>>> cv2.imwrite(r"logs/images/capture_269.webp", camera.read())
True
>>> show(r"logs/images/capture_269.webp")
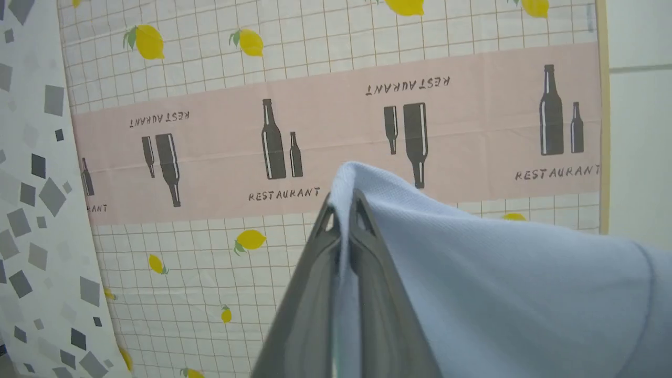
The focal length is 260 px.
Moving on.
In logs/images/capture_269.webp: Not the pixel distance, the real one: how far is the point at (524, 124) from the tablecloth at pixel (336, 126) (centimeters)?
40.3

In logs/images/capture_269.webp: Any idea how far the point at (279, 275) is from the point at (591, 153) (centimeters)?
75.5

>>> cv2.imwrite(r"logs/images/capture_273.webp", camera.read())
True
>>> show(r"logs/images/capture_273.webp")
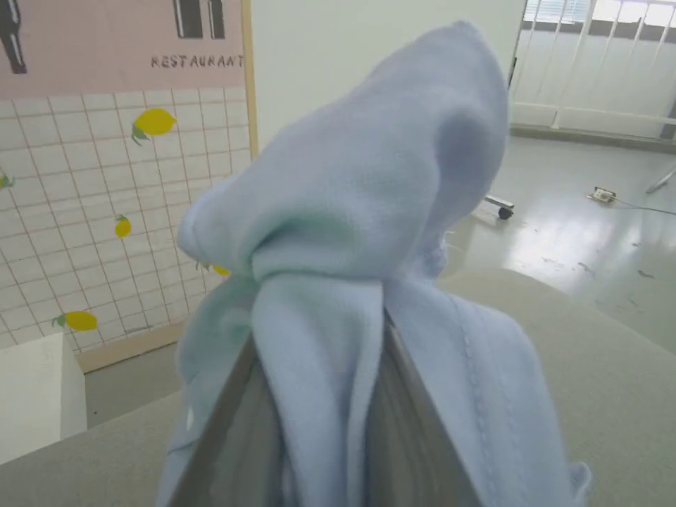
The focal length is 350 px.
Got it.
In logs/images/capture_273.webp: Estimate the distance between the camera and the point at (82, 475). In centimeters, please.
29.0

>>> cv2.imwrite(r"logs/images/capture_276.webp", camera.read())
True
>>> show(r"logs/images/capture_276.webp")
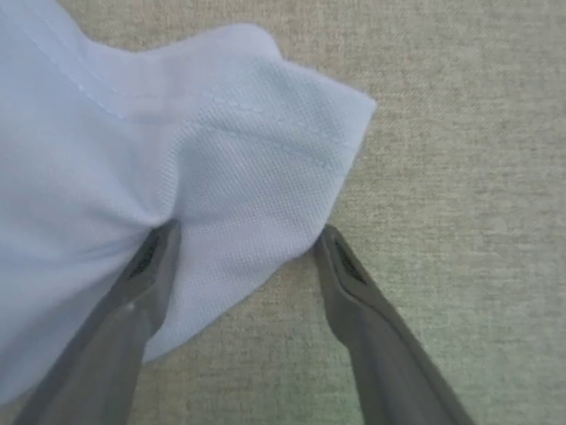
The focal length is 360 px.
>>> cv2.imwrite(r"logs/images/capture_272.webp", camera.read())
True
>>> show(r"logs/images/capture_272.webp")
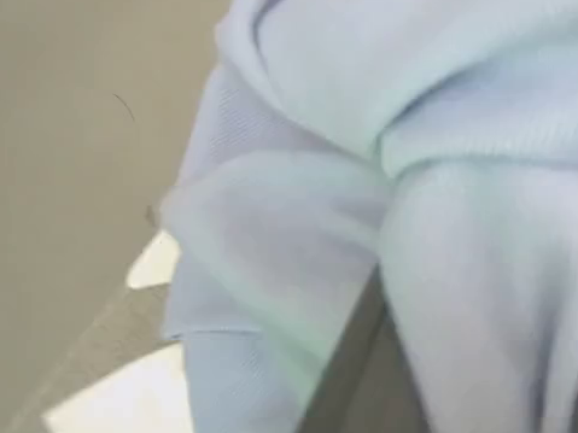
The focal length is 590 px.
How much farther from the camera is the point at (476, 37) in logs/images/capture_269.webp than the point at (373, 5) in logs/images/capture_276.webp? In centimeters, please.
41.2

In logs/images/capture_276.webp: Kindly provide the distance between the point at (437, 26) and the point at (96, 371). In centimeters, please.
13.2

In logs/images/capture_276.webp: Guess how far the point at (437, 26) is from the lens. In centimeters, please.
11.6

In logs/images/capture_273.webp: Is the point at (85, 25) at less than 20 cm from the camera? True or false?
false

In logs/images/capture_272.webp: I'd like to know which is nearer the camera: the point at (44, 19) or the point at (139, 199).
point at (139, 199)

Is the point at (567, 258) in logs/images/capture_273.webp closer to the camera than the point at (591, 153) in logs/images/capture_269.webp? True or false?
false

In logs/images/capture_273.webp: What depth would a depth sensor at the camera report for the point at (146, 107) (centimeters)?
60.3

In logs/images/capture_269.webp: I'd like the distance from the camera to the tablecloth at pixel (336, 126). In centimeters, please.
58.1

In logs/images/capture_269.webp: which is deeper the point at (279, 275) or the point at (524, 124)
point at (279, 275)

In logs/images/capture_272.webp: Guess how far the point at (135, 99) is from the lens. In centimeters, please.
78.0

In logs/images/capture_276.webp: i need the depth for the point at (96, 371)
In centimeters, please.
6.3

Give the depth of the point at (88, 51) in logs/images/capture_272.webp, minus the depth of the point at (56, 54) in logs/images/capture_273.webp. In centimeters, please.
34.0

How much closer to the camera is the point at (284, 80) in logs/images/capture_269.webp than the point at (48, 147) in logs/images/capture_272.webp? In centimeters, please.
21.2

